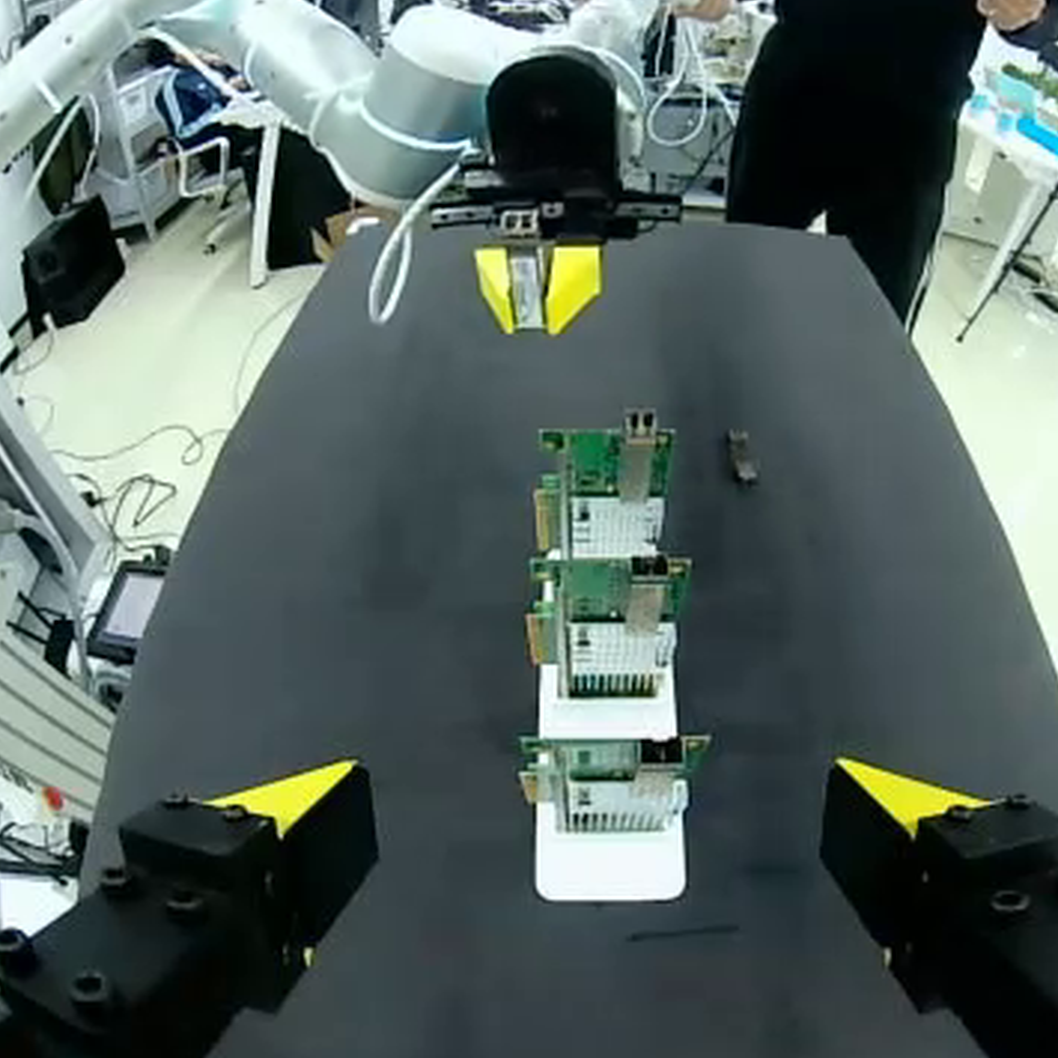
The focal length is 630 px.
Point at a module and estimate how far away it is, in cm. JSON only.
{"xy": [606, 496], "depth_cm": 32.4}
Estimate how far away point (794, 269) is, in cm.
67.3
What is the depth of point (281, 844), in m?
0.07
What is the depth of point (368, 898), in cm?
28.9
